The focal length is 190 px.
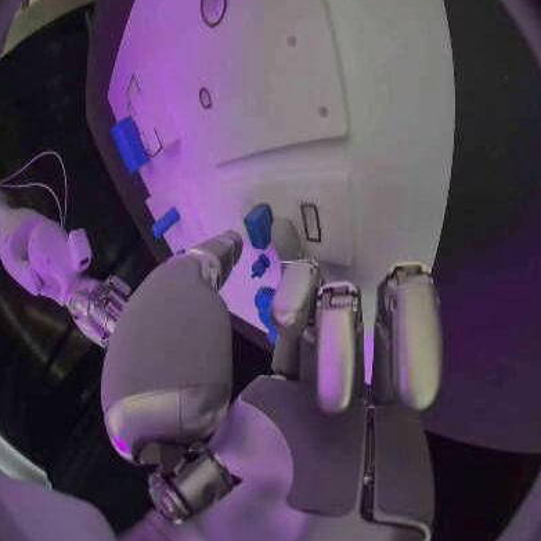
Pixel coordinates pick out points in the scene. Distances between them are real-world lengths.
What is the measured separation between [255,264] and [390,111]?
147 millimetres

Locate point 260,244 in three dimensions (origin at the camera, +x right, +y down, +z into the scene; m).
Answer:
(-0.007, -0.015, 0.134)

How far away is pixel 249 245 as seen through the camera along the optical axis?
7.49 inches

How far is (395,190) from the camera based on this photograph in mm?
82

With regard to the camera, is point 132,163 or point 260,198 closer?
point 260,198

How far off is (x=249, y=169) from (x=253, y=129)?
0.03 m

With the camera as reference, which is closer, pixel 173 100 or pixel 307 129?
pixel 307 129

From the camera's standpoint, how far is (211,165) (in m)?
0.15

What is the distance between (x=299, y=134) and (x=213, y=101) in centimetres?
6.6

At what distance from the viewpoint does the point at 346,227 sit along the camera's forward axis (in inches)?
4.20

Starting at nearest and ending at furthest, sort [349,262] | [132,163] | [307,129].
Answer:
[307,129], [349,262], [132,163]

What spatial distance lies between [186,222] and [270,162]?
0.533 feet

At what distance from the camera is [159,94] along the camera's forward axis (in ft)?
0.41

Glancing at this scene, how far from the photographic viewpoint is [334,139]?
0.09 meters

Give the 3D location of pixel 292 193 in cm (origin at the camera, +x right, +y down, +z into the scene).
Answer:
(1.4, -3.9, 11.4)

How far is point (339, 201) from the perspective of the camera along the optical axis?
3.93 inches

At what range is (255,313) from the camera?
0.29 metres

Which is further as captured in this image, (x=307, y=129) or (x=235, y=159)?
(x=235, y=159)

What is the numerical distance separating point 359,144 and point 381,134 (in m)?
0.01

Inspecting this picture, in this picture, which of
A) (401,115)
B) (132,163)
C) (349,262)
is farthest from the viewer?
(132,163)

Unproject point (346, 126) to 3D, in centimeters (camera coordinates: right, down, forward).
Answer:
(3.7, -5.5, 7.5)

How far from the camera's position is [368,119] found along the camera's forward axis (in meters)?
0.07

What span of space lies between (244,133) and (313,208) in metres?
0.06
